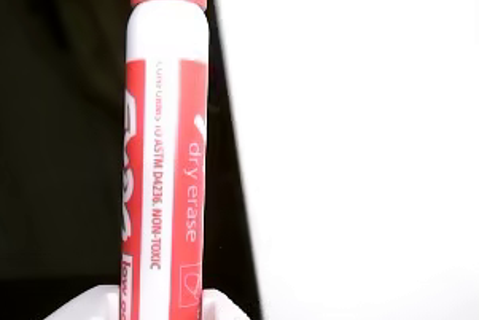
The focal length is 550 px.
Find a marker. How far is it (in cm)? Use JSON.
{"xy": [171, 222], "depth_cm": 14.6}
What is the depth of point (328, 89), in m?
0.246
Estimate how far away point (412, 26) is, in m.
0.227
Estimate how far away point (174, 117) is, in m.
0.143
